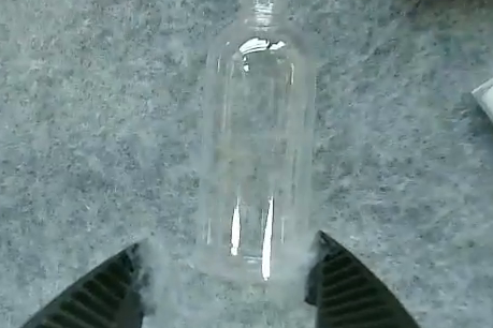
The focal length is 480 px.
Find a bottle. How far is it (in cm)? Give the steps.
Pixel: (254, 237)
Edges: (203, 125), (313, 132)
Span in pixels = sqrt((313 - 203)^2 + (132 - 125)^2) = 110 px
Physical span ≈ 4.6 cm
Distance = focal length * physical span / span in pixels = 480 * 4.6 / 110 = 20.1 cm
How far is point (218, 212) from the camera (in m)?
0.206
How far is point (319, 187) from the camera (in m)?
0.197
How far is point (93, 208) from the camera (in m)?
0.218
